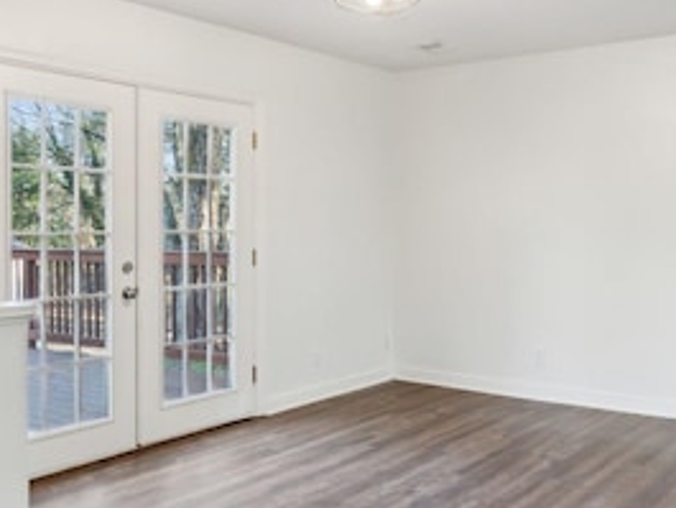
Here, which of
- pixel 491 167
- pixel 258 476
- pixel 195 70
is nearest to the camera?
pixel 258 476

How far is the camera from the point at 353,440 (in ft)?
15.7

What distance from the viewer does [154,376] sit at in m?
4.74

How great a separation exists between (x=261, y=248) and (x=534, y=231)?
81.3 inches

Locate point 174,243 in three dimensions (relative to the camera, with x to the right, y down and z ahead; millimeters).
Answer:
(-1002, -66, 4896)

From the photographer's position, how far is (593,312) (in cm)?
553

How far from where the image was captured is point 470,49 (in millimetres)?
5632

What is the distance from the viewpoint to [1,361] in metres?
2.52

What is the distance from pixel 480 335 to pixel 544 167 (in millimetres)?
1423

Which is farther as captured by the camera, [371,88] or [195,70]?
[371,88]

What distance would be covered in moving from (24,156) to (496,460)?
9.90 feet

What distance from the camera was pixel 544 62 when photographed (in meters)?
5.71

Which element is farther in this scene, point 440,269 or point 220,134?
point 440,269

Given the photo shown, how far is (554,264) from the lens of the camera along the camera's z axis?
18.8 feet

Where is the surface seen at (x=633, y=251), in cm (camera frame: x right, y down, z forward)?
(209, -2, 535)

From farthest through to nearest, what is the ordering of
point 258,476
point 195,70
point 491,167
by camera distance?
point 491,167
point 195,70
point 258,476

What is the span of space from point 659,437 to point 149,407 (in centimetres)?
312

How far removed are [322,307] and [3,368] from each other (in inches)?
140

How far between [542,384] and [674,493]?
2.06m

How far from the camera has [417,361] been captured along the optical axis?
6547mm

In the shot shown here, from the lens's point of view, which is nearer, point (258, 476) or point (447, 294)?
point (258, 476)

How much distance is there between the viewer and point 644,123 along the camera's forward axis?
5276 mm

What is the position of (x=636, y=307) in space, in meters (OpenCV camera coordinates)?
(2.10, 0.37, 5.34)
